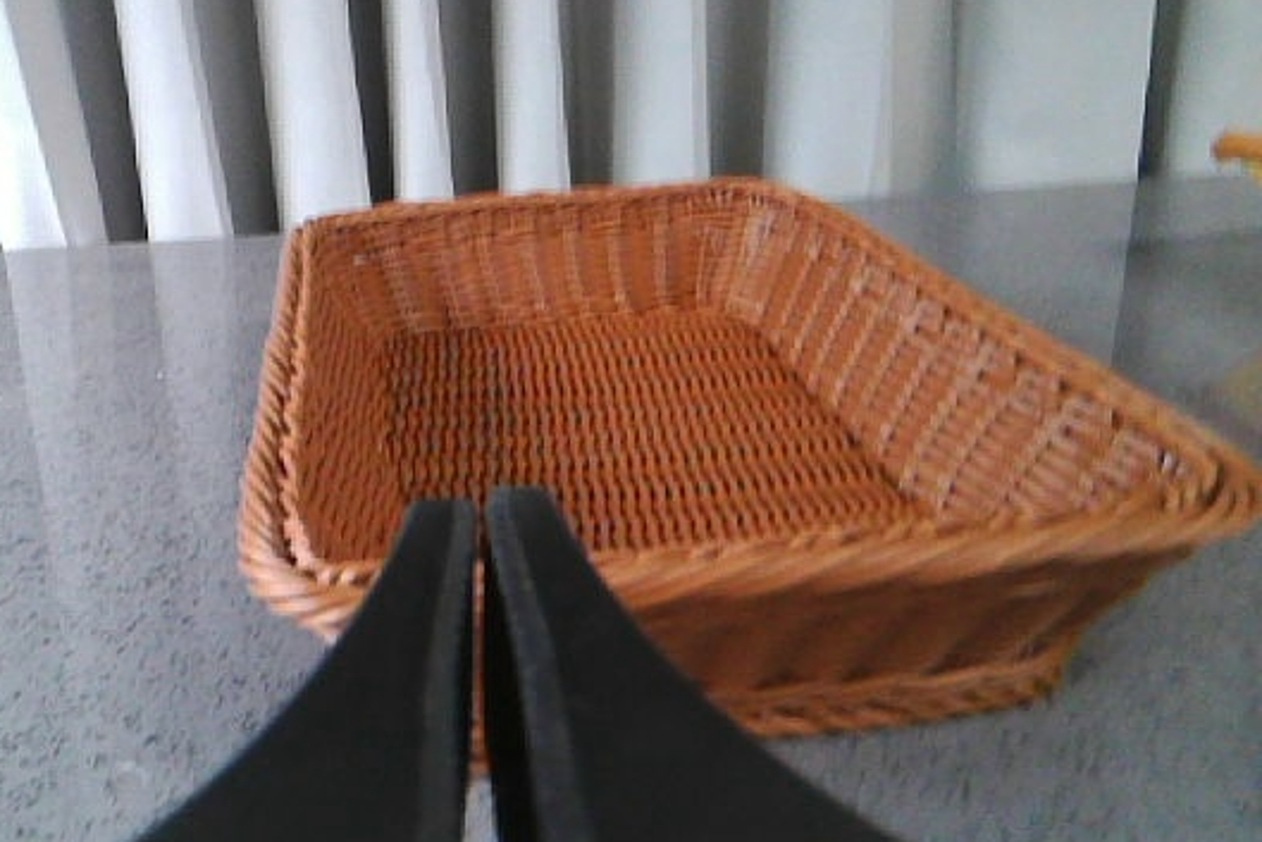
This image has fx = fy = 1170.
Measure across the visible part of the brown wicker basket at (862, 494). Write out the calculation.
True span ≈ 26.2 cm
Opposite edges: (267, 345), (1184, 553)
Span in the image = √((1184 − 267)² + (553 − 345)²) = 940 px
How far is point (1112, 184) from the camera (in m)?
0.79
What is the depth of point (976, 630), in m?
0.28
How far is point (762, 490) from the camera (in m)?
0.39
